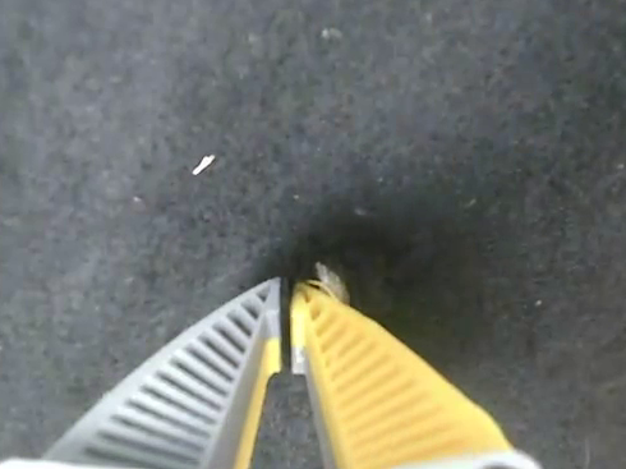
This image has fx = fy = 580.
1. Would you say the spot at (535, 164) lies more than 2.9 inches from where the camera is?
Yes
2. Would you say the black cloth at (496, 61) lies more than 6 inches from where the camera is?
No
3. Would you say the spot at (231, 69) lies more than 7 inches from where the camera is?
No
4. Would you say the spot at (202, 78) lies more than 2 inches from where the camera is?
Yes
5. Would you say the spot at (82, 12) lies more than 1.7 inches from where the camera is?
Yes
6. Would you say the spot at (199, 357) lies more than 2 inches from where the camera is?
Yes
